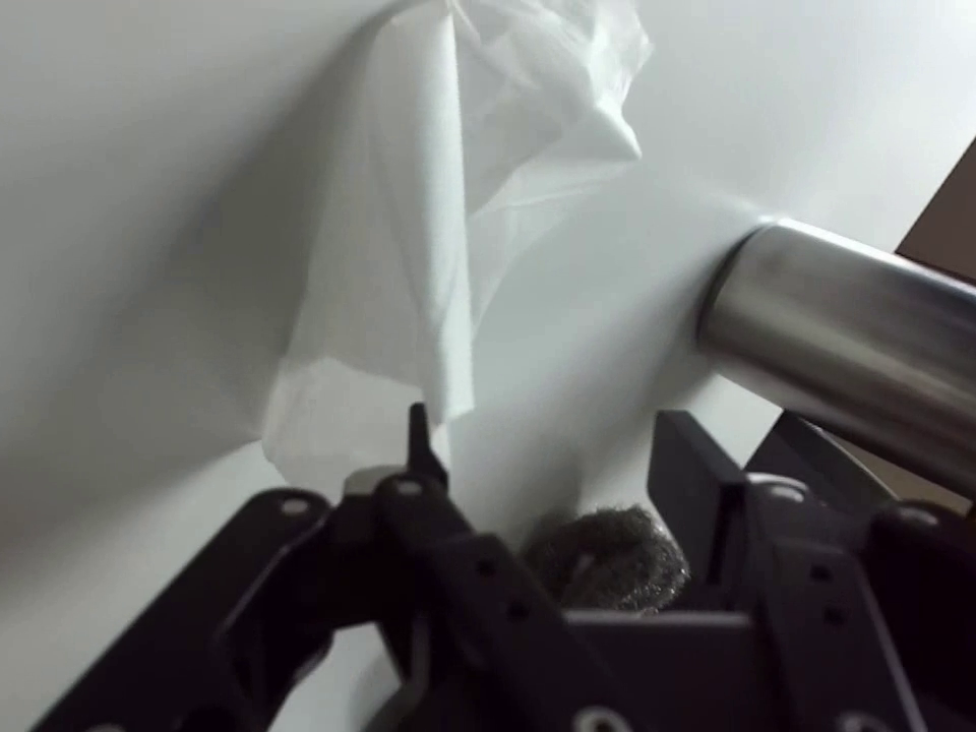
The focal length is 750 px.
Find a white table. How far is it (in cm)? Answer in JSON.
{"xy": [18, 234], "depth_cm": 17.7}
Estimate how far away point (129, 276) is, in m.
0.20
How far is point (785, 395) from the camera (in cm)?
38.9
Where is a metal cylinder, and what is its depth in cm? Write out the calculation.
Location: (894, 346)
Edge pixels: (872, 445), (949, 279)
Size in pixels = sqrt((949 - 872)^2 + (445 - 279)^2) = 183 px
Real size: about 8.7 cm
Depth = focal length * real size / size in pixels = 750 * 8.7 / 183 = 35.7 cm
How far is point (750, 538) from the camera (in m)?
0.12
